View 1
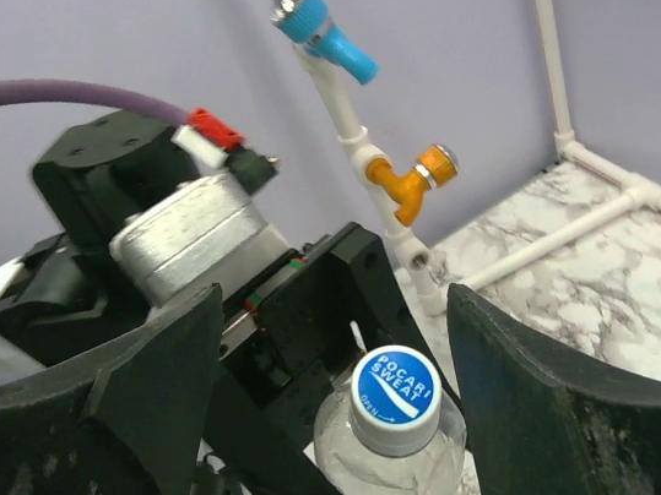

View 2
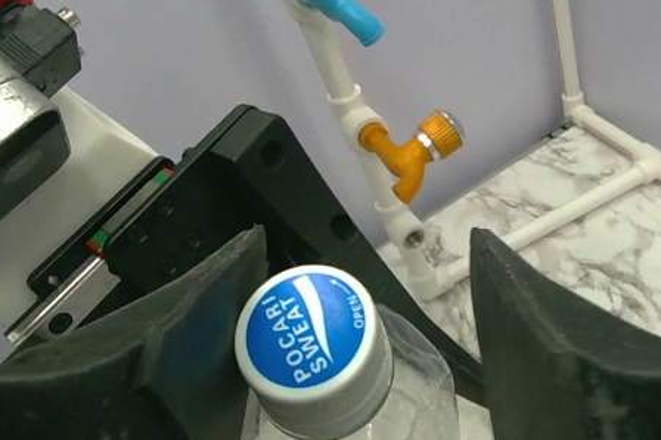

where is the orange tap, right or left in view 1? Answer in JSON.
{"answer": "right"}
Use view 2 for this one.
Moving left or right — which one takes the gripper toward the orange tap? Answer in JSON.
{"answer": "right"}
